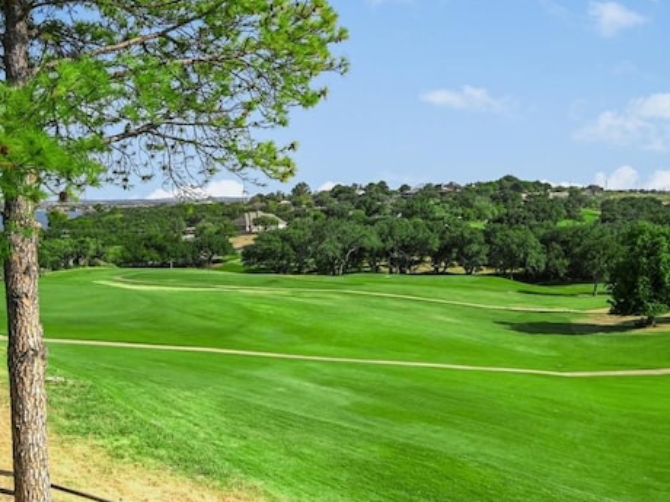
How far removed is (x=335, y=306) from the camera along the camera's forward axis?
174 feet

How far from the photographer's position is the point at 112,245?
488 inches

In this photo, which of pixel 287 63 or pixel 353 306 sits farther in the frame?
pixel 353 306

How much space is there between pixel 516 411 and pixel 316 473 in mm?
10060

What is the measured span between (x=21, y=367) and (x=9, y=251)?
7.60 feet

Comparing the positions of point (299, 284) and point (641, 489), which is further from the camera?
point (299, 284)

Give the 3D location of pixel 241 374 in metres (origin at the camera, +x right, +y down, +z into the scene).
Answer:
(-3.63, 4.76, 27.07)

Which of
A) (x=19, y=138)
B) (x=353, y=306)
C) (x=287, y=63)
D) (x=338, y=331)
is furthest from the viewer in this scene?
(x=353, y=306)

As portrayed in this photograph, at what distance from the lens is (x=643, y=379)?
35.2 metres

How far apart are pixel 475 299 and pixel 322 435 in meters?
53.2

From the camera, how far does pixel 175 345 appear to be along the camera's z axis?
113ft

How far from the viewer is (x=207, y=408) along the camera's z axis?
21.4m

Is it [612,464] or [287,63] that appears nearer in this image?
[287,63]

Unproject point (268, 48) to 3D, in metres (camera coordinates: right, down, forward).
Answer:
(-1.03, -3.14, 10.71)

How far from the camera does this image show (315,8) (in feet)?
35.4

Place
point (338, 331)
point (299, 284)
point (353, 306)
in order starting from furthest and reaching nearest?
point (299, 284), point (353, 306), point (338, 331)

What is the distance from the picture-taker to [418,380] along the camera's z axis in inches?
1134

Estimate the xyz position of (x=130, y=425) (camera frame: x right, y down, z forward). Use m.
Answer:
(-5.50, 4.69, 18.85)

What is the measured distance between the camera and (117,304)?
158 feet

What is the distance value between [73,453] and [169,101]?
10.7 m

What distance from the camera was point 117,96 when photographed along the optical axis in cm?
882

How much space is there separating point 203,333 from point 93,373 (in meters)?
15.9

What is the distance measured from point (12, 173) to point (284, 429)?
47.1 feet
